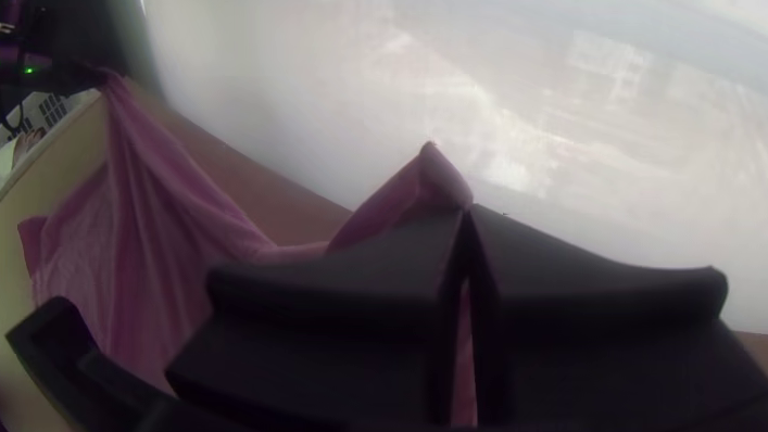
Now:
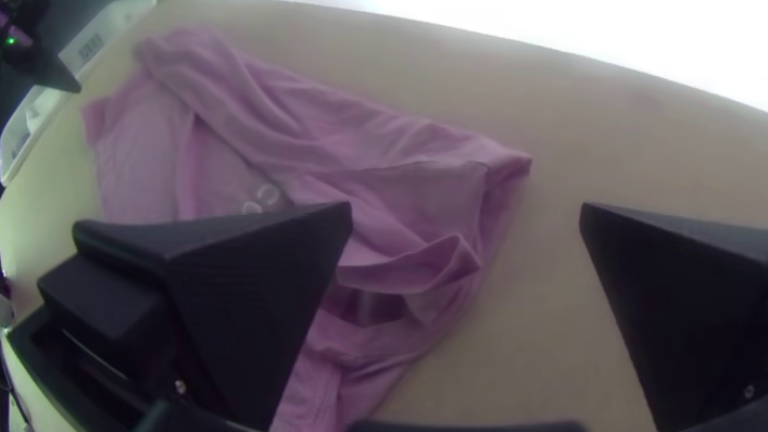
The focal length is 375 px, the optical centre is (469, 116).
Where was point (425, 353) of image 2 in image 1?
out of view
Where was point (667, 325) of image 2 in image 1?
on the gripper
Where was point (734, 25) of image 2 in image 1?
[740, 201]
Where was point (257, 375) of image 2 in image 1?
on the gripper
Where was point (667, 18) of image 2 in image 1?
[665, 193]
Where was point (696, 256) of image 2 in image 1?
on the gripper
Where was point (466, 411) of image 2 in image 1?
out of view
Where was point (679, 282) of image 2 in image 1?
on the gripper
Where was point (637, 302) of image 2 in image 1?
on the gripper
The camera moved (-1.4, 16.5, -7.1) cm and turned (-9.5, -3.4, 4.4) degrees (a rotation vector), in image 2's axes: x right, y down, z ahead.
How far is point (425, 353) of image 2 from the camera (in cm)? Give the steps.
Same point in image 1: out of view, so can't triangulate
Estimated depth ≈ 20.1 cm
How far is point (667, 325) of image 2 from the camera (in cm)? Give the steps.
Same point in image 1: it moves with the camera, so can't triangulate
Estimated depth ≈ 6.1 cm
